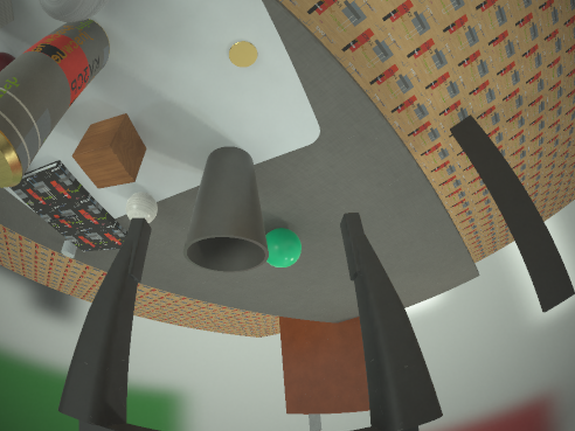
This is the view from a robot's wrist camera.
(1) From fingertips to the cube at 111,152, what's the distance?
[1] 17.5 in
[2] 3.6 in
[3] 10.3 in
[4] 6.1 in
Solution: 4
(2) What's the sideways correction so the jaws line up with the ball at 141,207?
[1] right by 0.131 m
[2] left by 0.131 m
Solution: 2
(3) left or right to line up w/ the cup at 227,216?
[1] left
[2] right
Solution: 1
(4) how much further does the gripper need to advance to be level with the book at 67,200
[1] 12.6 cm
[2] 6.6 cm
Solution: 1
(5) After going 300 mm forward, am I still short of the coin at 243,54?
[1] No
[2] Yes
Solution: 1
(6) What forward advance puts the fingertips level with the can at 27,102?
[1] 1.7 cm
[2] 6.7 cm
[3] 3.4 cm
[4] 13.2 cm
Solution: 3
